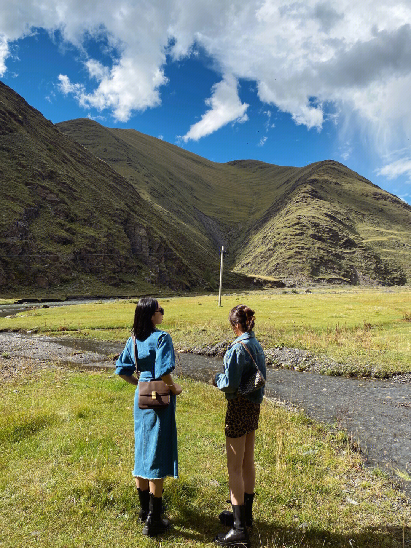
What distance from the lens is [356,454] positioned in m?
8.68

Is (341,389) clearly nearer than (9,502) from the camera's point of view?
No

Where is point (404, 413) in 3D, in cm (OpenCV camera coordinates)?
(806, 564, 1266)

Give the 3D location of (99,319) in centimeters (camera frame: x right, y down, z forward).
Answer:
(-1297, 561, 3838)

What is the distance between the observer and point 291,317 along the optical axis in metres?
36.3

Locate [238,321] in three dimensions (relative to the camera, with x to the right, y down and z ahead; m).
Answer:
(0.53, 0.78, 5.07)

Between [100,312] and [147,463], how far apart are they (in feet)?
143

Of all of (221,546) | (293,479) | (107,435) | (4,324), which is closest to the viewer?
(221,546)

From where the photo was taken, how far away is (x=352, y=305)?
46.4 m

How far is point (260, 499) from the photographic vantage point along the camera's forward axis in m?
5.88

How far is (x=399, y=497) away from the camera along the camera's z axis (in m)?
6.70

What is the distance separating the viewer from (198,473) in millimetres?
6590

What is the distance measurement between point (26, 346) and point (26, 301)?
167 ft

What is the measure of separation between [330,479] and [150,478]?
4.45m

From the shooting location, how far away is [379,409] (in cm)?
1301

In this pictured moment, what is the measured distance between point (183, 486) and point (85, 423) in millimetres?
4043

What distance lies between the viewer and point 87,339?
97.0ft

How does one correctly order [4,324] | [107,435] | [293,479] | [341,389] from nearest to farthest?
[293,479] → [107,435] → [341,389] → [4,324]

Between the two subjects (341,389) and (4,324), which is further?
(4,324)

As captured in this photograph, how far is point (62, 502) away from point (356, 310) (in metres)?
41.4

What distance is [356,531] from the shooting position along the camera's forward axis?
206 inches

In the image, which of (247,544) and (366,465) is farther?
(366,465)

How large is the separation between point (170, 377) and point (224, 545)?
8.11 ft
